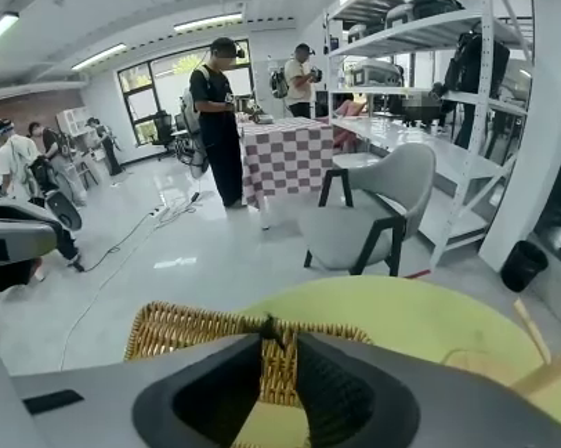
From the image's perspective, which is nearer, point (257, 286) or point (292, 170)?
point (257, 286)

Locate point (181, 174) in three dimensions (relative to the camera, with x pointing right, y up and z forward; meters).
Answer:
(-1.710, 0.856, 3.397)

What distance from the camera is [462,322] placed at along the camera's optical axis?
0.239 metres

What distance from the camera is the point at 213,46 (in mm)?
1391

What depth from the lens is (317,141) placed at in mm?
1401

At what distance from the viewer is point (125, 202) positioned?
8.909 feet

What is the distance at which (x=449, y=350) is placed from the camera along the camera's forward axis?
0.694 ft

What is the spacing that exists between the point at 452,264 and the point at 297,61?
2965 millimetres

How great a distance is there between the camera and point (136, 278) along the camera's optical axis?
1.403 meters

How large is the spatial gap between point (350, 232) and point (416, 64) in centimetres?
760.2

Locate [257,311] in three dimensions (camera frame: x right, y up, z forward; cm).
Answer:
(-3.5, -13.5, 30.7)

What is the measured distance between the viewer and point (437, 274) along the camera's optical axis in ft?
3.819

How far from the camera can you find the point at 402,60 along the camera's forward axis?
491.7 cm

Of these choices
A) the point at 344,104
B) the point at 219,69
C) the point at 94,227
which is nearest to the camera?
the point at 219,69

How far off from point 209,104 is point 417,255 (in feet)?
6.380

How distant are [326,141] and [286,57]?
432.1 cm

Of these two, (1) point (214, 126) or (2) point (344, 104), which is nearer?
(1) point (214, 126)
